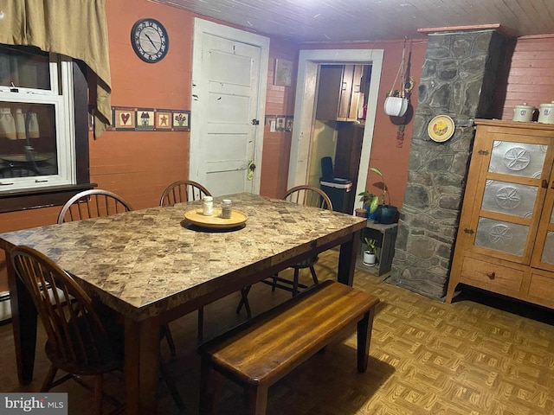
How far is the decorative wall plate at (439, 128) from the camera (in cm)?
332.8
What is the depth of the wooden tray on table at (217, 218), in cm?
219.8
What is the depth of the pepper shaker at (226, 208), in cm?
223.8
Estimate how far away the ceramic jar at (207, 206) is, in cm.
227.5
